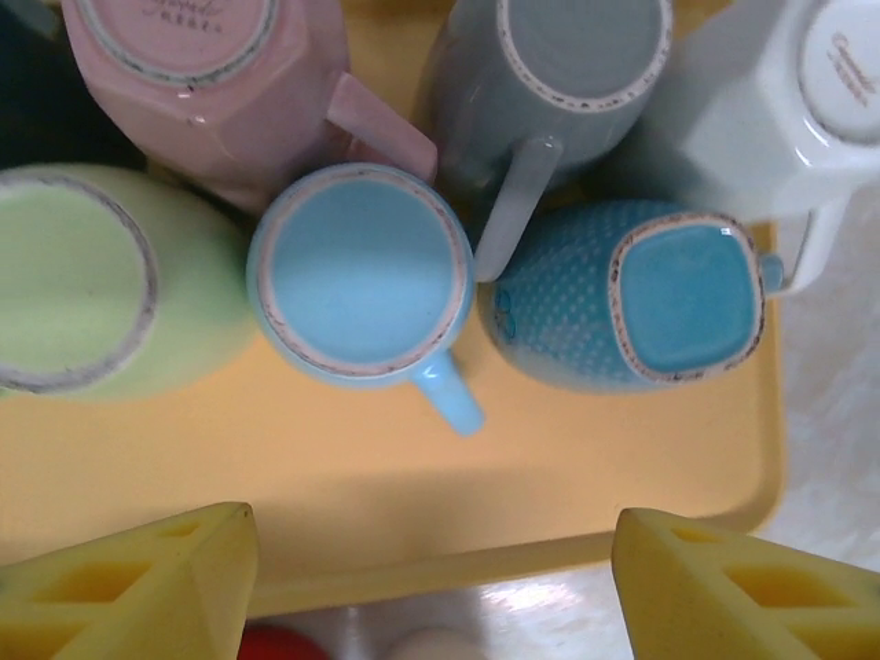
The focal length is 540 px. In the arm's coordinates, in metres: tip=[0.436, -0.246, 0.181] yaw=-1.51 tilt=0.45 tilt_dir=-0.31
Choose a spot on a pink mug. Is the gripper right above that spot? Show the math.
Pink mug: at (237, 92)
Spot straight below the gripper: (375, 394)
Error right in the image ≈ -0.041 m
Error up in the image ≈ 0.094 m
Image right, in the arm's axes = (cos(yaw), sin(yaw)) = (cos(-1.51), sin(-1.51)) = (0.061, -0.998)
Image up, in the arm's axes = (-sin(yaw), cos(yaw)) = (0.998, 0.061)
Move = error right × image right + error up × image up = -0.041 × (0.061, -0.998) + 0.094 × (0.998, 0.061) = (0.091, 0.047) m
Goal = tip + move = (0.436, -0.246) + (0.091, 0.047) = (0.527, -0.199) m
Distance to move = √(0.091² + 0.047²) = 0.102 m
Lined up (within 0.02 m)? 0.102 ≥ 0.02, so no
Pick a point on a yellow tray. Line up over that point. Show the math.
Yellow tray: at (377, 505)
Spot straight below the gripper: (375, 394)
Error right in the image ≈ 0.001 m
Error up in the image ≈ -0.053 m
Image right, in the arm's axes = (cos(yaw), sin(yaw)) = (cos(-1.51), sin(-1.51)) = (0.061, -0.998)
Image up, in the arm's axes = (-sin(yaw), cos(yaw)) = (0.998, 0.061)
Move = error right × image right + error up × image up = 0.001 × (0.061, -0.998) + (-0.053) × (0.998, 0.061) = (-0.053, -0.004) m
Goal = tip + move = (0.436, -0.246) + (-0.053, -0.004) = (0.383, -0.250) m
Distance to move = √((-0.053)² + (-0.004)²) = 0.053 m
Lined up before the move (within 0.02 m)? 0.053 ≥ 0.02, so no
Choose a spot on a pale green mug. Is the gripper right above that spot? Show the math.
Pale green mug: at (124, 296)
Spot straight below the gripper: (375, 394)
Error right in the image ≈ -0.073 m
Error up in the image ≈ 0.042 m
Image right, in the arm's axes = (cos(yaw), sin(yaw)) = (cos(-1.51), sin(-1.51)) = (0.061, -0.998)
Image up, in the arm's axes = (-sin(yaw), cos(yaw)) = (0.998, 0.061)
Move = error right × image right + error up × image up = -0.073 × (0.061, -0.998) + 0.042 × (0.998, 0.061) = (0.037, 0.075) m
Goal = tip + move = (0.436, -0.246) + (0.037, 0.075) = (0.473, -0.171) m
Distance to move = √(0.037² + 0.075²) = 0.084 m
Lined up (within 0.02 m)? 0.084 ≥ 0.02, so no
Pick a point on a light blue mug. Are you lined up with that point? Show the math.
Light blue mug: at (362, 260)
Spot straight below the gripper: (375, 394)
Error right in the image ≈ -0.011 m
Error up in the image ≈ 0.053 m
Image right, in the arm's axes = (cos(yaw), sin(yaw)) = (cos(-1.51), sin(-1.51)) = (0.061, -0.998)
Image up, in the arm's axes = (-sin(yaw), cos(yaw)) = (0.998, 0.061)
Move = error right × image right + error up × image up = -0.011 × (0.061, -0.998) + 0.053 × (0.998, 0.061) = (0.052, 0.014) m
Goal = tip + move = (0.436, -0.246) + (0.052, 0.014) = (0.488, -0.232) m
Distance to move = √(0.052² + 0.014²) = 0.054 m
Lined up (within 0.02 m)? 0.054 ≥ 0.02, so no
